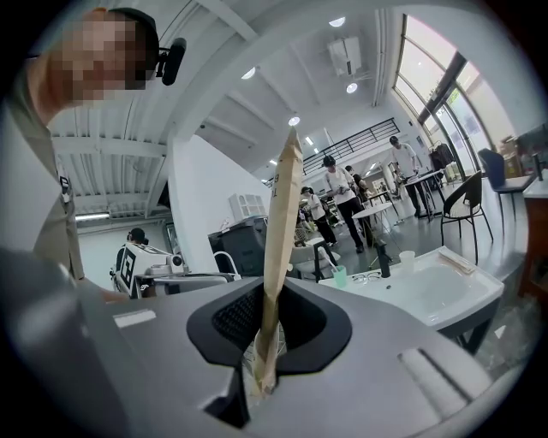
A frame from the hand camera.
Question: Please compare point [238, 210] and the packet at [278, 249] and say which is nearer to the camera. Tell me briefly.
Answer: The packet at [278, 249].

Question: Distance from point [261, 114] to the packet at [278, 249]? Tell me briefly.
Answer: My estimate is 18.8 ft.

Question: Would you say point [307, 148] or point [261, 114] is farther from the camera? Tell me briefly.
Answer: Point [307, 148] is more distant.

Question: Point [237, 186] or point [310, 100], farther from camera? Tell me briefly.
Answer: I think point [310, 100].

